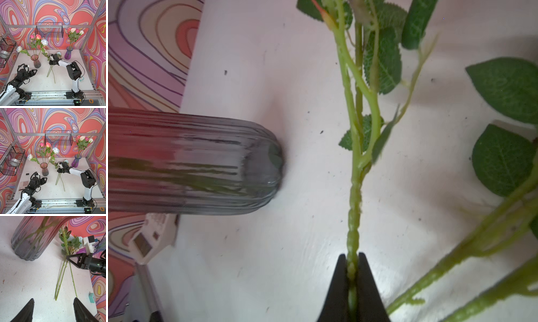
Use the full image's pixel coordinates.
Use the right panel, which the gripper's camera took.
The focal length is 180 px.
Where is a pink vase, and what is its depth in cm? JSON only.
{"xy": [185, 164], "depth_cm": 14.6}
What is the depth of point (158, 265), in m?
0.407
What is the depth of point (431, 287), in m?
0.127
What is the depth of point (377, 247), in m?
0.150
